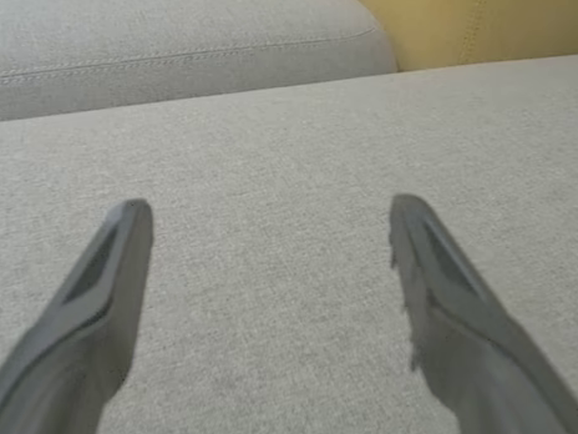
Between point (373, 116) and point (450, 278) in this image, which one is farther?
point (373, 116)

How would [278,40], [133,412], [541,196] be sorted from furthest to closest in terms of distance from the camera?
[278,40] > [541,196] > [133,412]

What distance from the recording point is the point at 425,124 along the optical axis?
1.301 ft

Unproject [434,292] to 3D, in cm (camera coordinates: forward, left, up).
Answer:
(8.3, -1.9, -1.0)

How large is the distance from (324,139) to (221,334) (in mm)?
166

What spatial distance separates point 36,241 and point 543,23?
23.71 inches

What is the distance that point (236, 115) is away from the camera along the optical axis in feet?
1.303

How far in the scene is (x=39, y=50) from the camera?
0.516m

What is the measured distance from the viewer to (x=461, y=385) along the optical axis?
0.080 m

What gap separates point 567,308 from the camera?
0.890ft

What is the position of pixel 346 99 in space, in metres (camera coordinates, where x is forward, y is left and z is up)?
(0.427, -0.041, 0.084)

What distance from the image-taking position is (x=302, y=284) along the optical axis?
0.267 m

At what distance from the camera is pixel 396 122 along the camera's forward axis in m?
0.394

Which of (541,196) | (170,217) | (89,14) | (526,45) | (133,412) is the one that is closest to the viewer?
(133,412)

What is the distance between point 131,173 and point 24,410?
0.270 metres

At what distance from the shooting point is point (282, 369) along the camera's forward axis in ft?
0.765

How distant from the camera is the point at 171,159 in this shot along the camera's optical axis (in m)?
0.340

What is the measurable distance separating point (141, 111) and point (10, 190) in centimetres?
12.0

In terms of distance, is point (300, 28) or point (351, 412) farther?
point (300, 28)

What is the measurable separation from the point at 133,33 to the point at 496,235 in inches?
15.50

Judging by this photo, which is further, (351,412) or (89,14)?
(89,14)

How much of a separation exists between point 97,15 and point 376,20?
0.319 meters

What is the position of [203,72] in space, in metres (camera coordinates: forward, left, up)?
(0.567, 0.081, 0.137)
